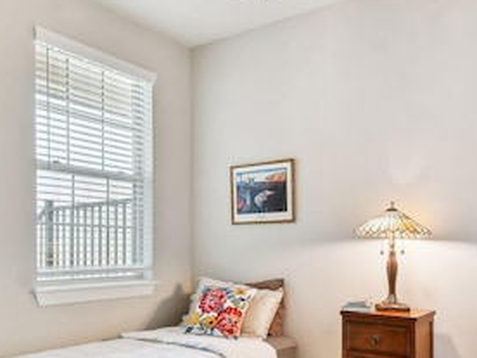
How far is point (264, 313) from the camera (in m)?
3.400
